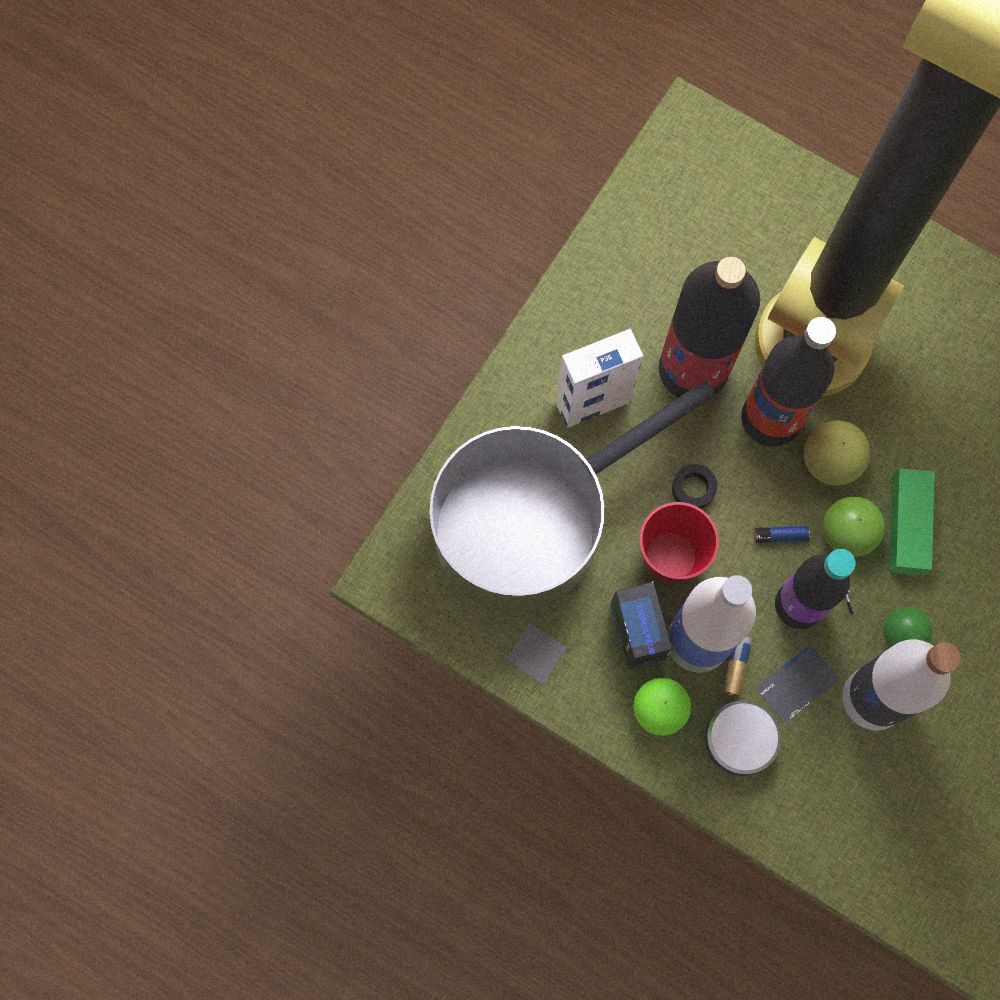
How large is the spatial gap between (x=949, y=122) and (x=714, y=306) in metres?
0.361

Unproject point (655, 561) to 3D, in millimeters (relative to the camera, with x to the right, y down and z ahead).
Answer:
(188, 74, 1940)

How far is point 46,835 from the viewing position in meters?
2.468

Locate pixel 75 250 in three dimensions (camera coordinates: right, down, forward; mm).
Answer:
(-717, -421, 2716)

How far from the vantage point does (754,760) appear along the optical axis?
1850 millimetres

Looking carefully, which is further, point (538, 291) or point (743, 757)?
point (538, 291)

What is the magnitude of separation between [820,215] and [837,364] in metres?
0.218

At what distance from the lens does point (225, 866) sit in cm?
245.9

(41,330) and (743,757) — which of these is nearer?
(743,757)

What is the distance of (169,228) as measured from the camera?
2.728m

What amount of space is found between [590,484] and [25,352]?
47.60 inches

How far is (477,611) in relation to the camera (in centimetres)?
192.6

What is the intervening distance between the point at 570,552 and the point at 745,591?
354mm

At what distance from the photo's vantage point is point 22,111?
109.48 inches

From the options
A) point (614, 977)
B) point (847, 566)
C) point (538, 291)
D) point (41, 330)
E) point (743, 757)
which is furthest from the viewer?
point (41, 330)

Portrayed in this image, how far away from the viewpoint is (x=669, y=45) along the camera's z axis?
2829 millimetres

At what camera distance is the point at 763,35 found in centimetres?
283.6
